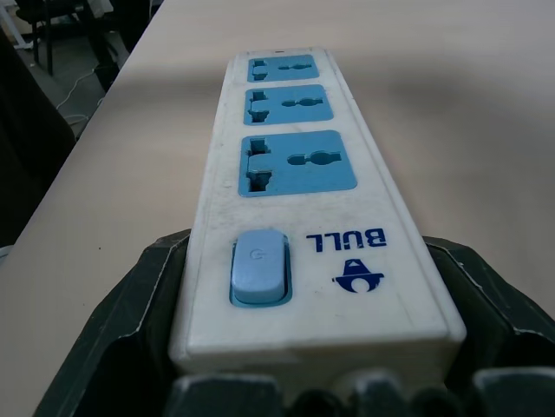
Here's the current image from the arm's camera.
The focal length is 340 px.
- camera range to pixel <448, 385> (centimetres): 7
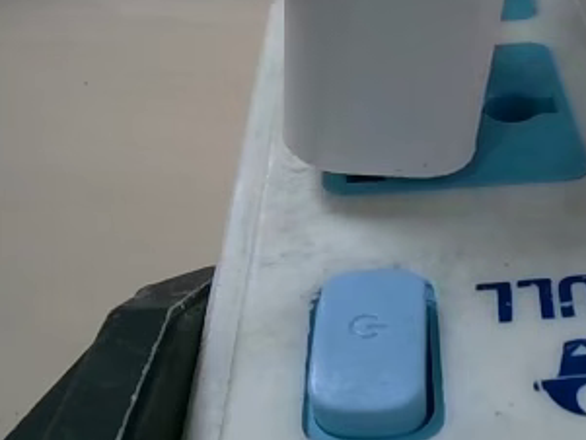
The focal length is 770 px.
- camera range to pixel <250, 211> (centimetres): 9
